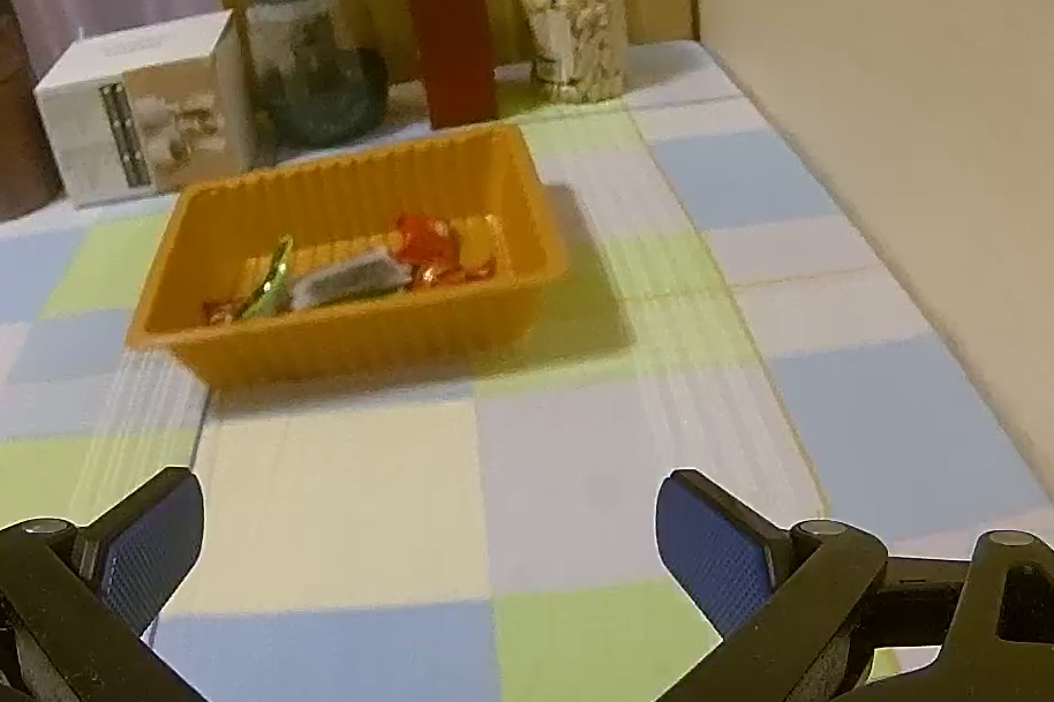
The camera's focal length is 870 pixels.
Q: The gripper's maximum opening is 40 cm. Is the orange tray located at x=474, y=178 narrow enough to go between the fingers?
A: yes
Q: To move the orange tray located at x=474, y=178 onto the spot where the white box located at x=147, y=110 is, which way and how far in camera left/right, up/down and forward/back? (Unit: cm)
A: 29.8 cm to the left, 7.8 cm up, 9.9 cm forward
